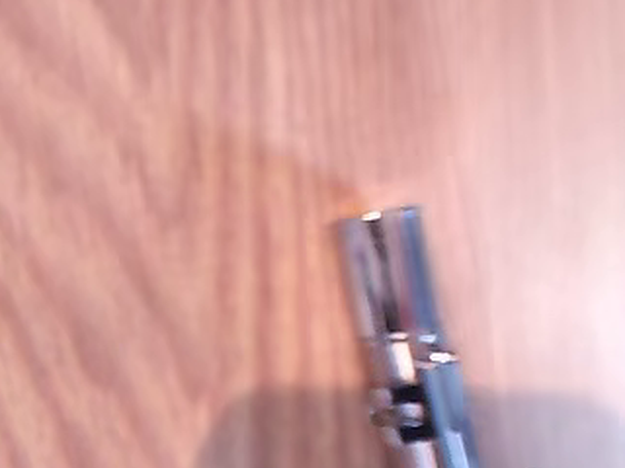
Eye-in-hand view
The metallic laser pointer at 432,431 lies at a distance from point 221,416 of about 38 millimeters.
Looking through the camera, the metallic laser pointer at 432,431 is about 148 millimeters away.
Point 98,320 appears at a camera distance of 155 millimeters.
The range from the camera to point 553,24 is 175 millimeters.
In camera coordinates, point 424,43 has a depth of 169 millimeters.
